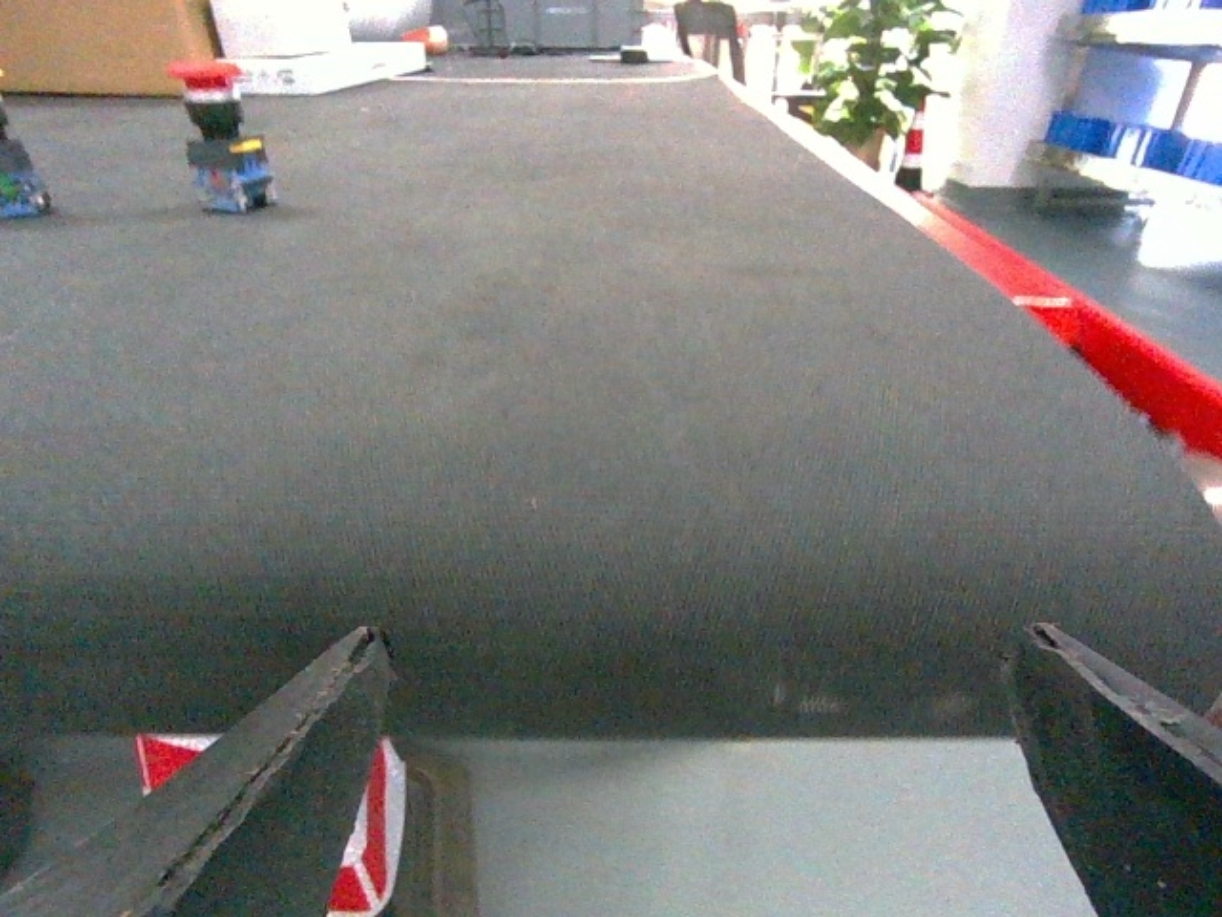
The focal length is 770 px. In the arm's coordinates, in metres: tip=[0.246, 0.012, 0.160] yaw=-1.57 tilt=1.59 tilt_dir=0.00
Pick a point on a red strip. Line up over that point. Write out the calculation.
Red strip: at (1108, 342)
Going straight down, the gripper lands at: (679, 838)
Offset right in the image: about 0.191 m
Offset up in the image: about 0.233 m
Image right, in the arm's axes = (cos(yaw), sin(yaw)) = (cos(-1.57), sin(-1.57)) = (0.001, -1.000)
Image up, in the arm's axes = (-sin(yaw), cos(yaw)) = (1.000, 0.001)
Move = offset right * image right + offset up * image up = 0.191 * (0.001, -1.000) + 0.233 * (1.000, 0.001) = (0.233, -0.191) m
Goal = tip + move = (0.246, 0.012) + (0.233, -0.191) = (0.479, -0.179) m
Distance to move = sqrt(0.233^2 + (-0.191)^2) = 0.301 m
Lined up before the move (within 0.02 m)? 0.301 >= 0.02, so no
